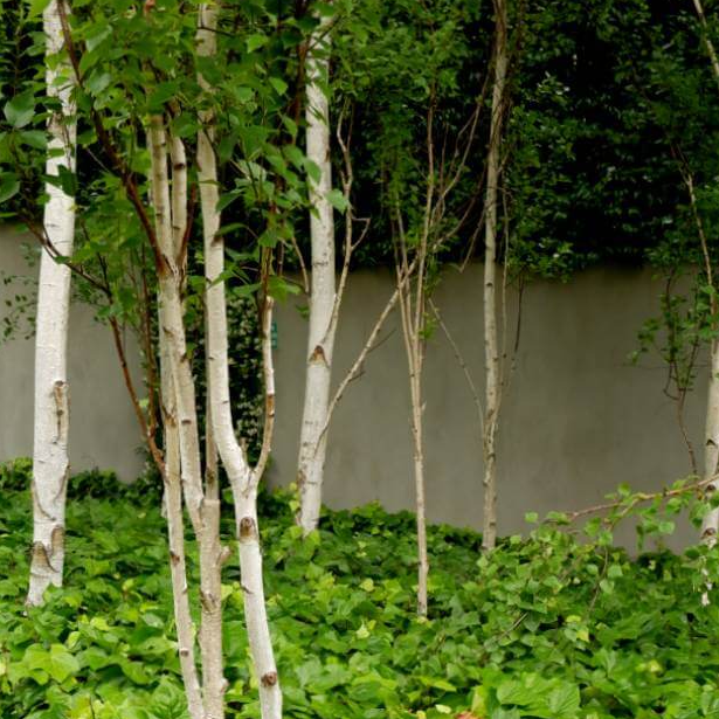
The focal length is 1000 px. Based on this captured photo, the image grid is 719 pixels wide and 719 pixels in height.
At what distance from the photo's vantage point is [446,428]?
24.1 feet

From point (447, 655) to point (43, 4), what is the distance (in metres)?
2.62

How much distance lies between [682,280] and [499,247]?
3.81 feet

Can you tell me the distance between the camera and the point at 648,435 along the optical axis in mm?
6268

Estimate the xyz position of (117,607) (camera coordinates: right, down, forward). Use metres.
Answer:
(-0.95, 0.97, 3.99)

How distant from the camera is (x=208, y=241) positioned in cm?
219

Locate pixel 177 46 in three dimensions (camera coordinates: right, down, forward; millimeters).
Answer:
(-360, -620, 1961)

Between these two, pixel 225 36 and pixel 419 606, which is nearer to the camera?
pixel 225 36

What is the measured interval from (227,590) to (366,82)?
2251 millimetres

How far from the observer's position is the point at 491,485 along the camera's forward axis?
5.24 metres

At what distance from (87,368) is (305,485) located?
4690 mm

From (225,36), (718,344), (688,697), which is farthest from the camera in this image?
(718,344)

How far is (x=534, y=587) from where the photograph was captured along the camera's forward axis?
3361 millimetres

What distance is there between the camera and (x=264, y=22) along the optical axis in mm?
2147

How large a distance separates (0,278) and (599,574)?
314 inches

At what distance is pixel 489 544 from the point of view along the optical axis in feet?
17.2

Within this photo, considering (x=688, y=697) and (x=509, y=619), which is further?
(x=509, y=619)

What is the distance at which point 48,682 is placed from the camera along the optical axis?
3.20 metres

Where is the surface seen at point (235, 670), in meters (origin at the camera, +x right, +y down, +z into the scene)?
(-0.40, 1.02, 3.31)

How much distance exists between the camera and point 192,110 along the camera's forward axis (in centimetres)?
209

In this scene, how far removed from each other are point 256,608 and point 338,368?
5.64 m

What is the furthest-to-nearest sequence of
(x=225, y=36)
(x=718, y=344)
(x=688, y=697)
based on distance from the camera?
(x=718, y=344), (x=688, y=697), (x=225, y=36)

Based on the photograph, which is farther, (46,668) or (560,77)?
(560,77)
